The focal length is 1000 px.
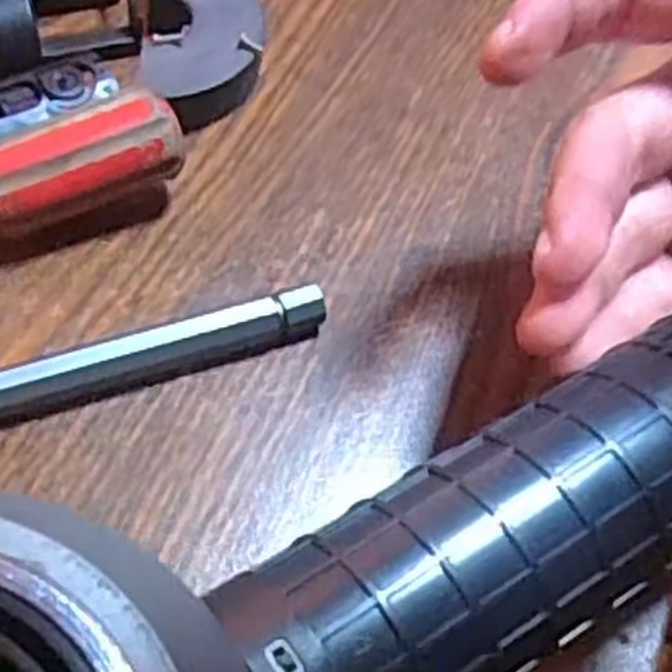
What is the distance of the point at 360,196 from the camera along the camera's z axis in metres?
0.266

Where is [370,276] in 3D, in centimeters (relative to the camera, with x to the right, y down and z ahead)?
(0.8, -1.4, 25.0)

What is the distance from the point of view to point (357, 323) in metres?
0.243

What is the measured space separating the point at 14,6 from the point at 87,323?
101mm

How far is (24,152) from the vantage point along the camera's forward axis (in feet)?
0.750

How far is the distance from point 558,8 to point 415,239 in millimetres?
77

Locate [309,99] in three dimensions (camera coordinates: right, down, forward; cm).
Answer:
(-0.9, -6.6, 28.5)

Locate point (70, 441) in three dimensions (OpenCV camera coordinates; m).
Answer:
(-0.058, 0.023, 0.211)

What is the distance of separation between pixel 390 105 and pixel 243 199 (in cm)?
5.6

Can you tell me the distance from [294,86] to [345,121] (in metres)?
0.019

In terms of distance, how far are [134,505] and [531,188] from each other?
137 millimetres

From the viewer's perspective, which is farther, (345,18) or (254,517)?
(345,18)

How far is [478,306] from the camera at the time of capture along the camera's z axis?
0.816 feet

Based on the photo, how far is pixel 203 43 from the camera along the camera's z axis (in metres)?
0.271

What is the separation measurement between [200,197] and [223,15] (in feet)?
0.185

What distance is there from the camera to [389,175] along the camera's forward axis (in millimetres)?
272

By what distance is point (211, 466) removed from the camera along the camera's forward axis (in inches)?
8.40

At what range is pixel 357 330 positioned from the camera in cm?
24.1

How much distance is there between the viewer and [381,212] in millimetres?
263
